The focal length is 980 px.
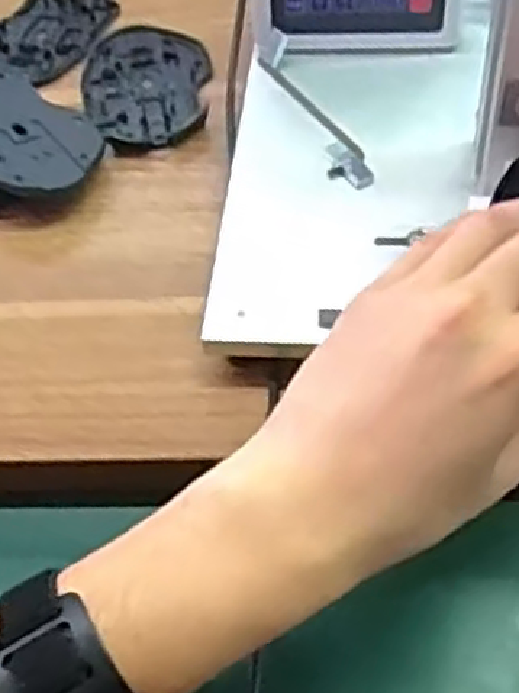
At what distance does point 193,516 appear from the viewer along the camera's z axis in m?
0.307

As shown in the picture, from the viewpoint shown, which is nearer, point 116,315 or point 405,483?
point 405,483

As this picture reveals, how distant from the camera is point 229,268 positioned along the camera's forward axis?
441 mm

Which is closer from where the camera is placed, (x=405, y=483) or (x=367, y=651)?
(x=405, y=483)

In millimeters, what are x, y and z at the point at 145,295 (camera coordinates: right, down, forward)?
(-55, -24, 467)

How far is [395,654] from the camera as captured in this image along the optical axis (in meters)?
0.377

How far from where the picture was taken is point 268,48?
0.534m

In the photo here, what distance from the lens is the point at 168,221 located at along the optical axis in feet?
1.639

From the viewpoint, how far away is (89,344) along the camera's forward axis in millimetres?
452

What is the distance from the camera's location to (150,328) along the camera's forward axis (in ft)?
1.496

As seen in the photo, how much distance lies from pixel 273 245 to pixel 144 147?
5.16 inches

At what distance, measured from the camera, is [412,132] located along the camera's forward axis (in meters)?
0.492

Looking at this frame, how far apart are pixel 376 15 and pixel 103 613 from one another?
0.359m

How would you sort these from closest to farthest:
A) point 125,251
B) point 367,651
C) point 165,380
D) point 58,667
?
point 58,667 < point 367,651 < point 165,380 < point 125,251

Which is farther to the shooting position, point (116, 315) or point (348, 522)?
point (116, 315)

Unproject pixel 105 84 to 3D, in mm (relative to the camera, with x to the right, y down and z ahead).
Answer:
(-90, -151, 577)

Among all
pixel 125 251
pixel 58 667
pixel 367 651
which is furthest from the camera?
pixel 125 251

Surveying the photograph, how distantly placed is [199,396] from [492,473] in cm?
15.4

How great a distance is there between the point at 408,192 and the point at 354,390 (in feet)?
0.608

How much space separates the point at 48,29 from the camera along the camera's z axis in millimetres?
619

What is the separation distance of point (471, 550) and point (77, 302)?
21.6 centimetres

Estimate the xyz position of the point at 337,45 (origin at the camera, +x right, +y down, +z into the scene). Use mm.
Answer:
(41, -159, 540)

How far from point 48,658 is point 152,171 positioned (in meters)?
0.312
